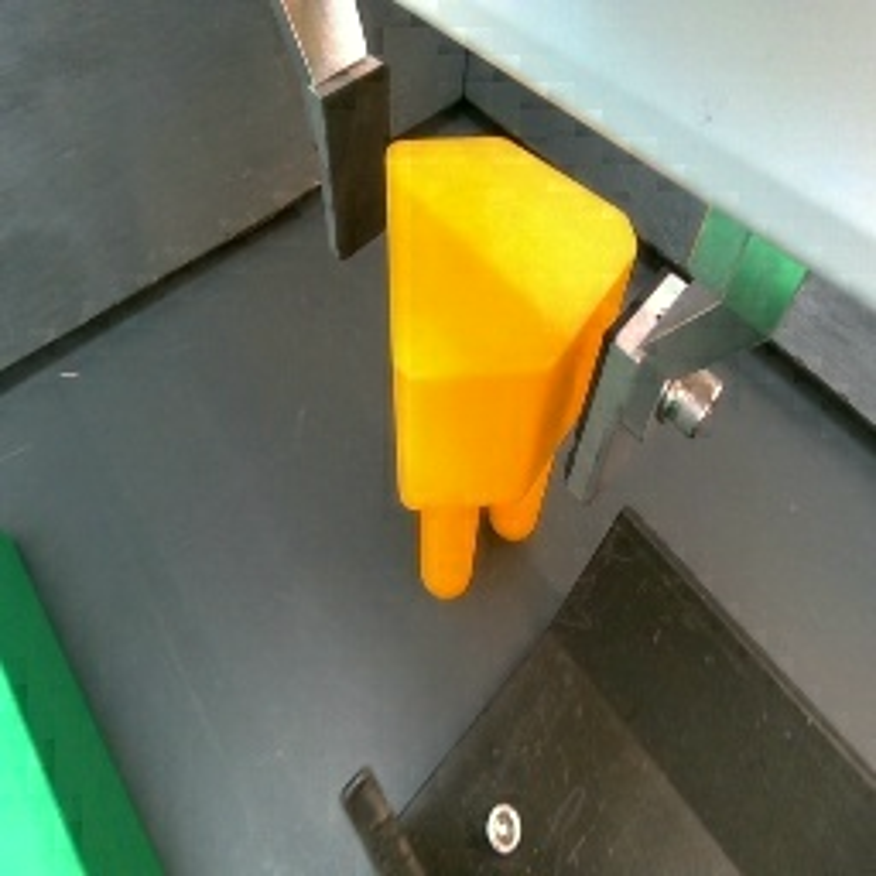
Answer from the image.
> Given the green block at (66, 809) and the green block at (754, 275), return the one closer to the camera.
The green block at (754, 275)
